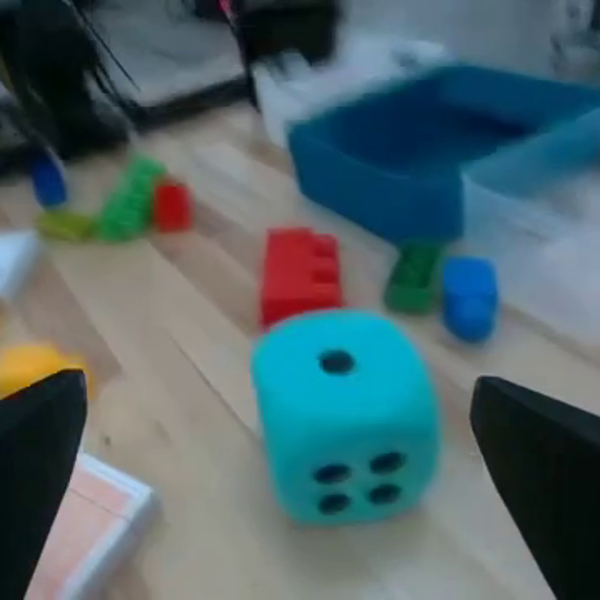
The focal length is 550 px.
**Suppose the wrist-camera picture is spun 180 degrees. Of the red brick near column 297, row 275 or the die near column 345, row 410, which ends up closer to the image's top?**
the die

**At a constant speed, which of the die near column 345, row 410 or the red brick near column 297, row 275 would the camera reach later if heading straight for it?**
the red brick

